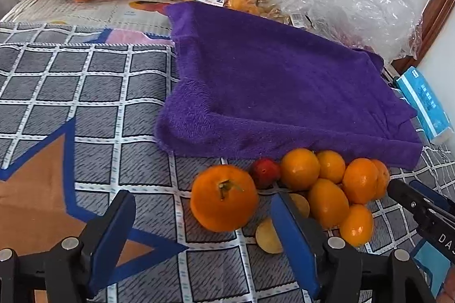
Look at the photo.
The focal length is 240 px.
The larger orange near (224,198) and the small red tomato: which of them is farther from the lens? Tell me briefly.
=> Probably the small red tomato.
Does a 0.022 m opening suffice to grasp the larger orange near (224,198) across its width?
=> no
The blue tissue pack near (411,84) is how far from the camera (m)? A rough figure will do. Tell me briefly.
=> 0.36 m from the camera.
